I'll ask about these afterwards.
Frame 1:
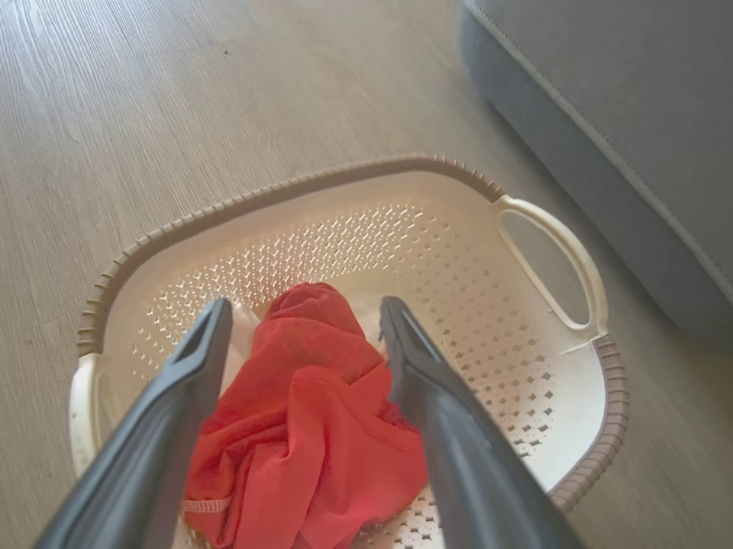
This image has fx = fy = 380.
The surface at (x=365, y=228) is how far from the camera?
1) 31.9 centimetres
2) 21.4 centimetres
1
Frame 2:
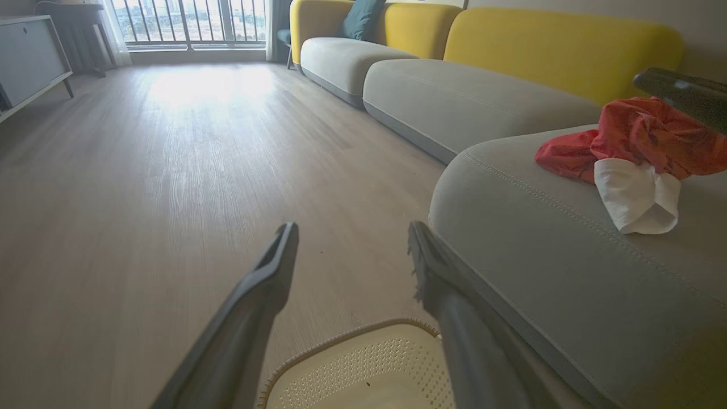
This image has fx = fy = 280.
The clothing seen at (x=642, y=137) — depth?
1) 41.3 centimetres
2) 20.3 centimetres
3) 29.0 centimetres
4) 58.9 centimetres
1
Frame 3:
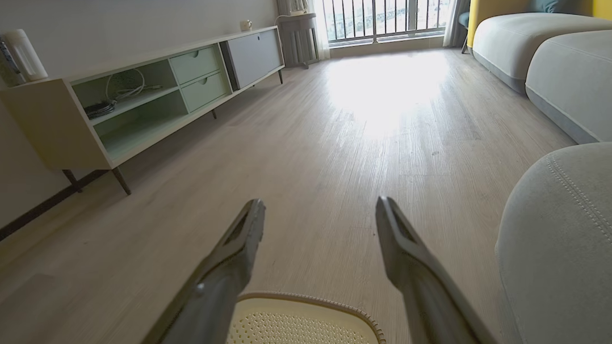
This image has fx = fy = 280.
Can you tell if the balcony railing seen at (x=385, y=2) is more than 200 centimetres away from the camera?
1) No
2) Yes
2
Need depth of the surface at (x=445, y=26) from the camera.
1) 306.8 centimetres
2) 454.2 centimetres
1
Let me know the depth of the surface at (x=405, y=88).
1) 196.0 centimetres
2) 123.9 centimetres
1
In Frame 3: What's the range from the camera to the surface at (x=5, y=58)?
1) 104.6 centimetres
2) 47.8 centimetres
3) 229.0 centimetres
1
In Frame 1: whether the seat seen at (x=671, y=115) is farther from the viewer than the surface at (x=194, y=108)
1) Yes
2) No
2
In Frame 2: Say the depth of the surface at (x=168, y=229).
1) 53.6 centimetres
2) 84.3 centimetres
2
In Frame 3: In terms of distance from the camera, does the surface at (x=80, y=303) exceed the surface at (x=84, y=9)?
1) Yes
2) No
2
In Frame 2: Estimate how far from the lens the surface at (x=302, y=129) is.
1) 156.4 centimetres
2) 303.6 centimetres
1
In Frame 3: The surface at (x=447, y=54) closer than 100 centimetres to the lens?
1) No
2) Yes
1
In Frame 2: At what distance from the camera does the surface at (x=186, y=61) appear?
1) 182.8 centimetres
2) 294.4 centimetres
2
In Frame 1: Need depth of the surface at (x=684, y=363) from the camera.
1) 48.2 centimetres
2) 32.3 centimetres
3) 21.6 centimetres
1
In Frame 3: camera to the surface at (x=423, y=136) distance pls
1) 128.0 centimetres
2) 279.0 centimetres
1
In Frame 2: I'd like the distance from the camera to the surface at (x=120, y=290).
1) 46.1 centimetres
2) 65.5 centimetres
2
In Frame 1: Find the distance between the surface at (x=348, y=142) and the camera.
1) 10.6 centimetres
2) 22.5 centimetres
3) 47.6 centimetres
3
